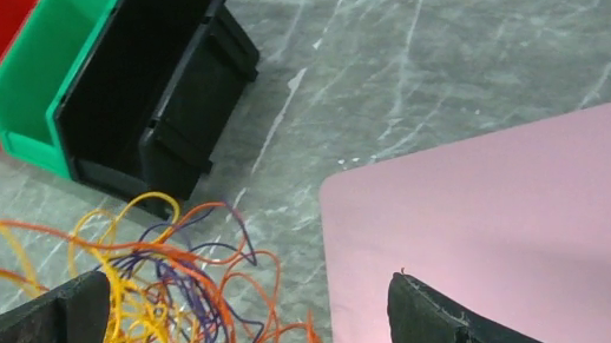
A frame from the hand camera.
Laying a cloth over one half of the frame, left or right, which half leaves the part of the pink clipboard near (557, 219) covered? right
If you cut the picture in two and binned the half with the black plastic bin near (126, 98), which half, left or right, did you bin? left
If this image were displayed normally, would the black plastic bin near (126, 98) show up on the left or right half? left
